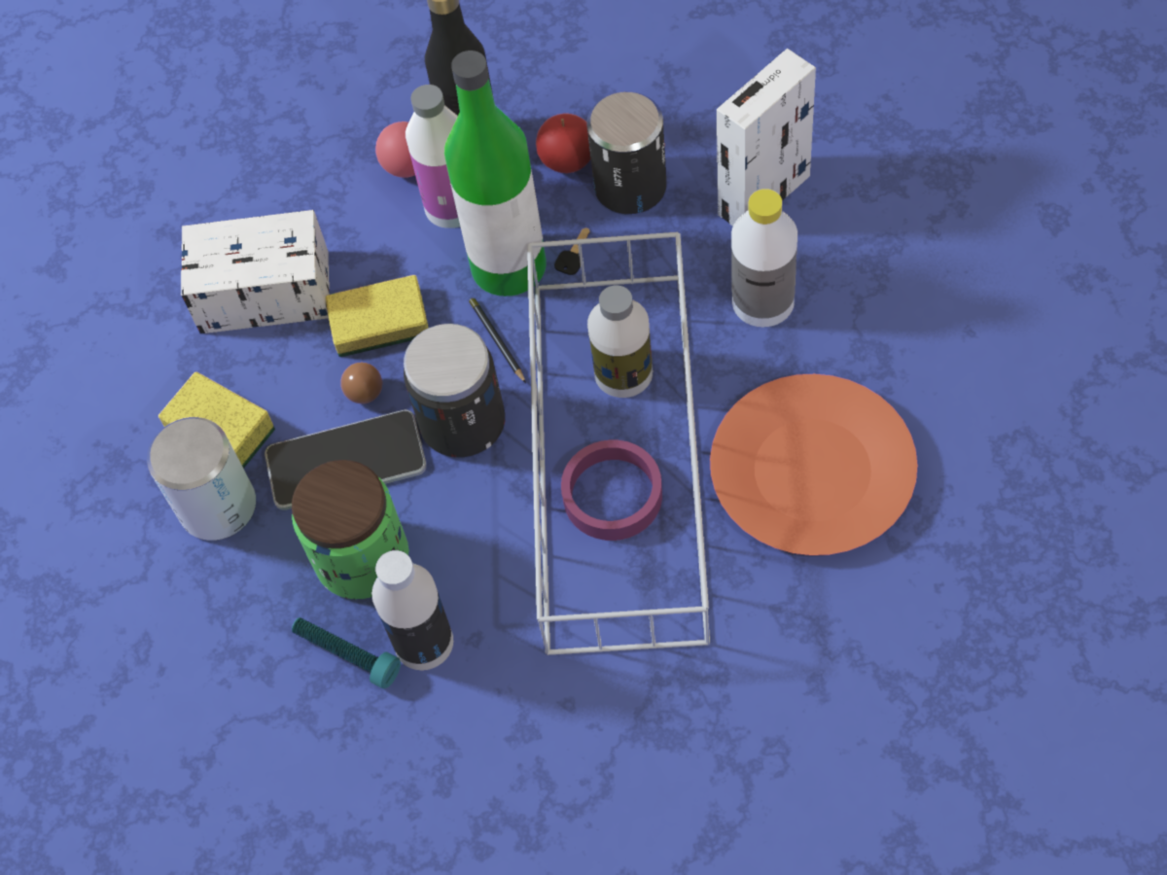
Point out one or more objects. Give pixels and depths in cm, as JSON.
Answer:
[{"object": "bottle", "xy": [411, 612], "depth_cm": 149.0}, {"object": "box", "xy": [765, 134], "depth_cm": 168.6}]

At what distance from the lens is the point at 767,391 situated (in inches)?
66.26

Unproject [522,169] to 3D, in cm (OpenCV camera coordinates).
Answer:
(-5.5, -24.4, 163.3)

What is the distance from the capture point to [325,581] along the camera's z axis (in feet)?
5.288

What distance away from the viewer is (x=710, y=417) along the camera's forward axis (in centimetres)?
169.3

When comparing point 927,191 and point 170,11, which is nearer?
point 927,191

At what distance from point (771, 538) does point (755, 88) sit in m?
0.419

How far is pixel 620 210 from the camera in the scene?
5.924ft

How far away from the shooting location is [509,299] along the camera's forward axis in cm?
177.6

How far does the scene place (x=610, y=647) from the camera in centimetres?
158.1

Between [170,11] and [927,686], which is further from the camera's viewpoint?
[170,11]

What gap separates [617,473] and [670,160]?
367mm

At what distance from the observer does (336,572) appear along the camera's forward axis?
157.4 centimetres

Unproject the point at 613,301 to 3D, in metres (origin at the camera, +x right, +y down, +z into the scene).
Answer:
(0.027, -0.122, 1.613)

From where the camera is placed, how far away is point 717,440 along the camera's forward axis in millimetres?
1660

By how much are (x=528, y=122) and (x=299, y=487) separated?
1.746 feet

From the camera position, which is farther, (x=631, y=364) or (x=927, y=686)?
(x=631, y=364)

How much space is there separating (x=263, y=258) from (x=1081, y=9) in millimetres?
899
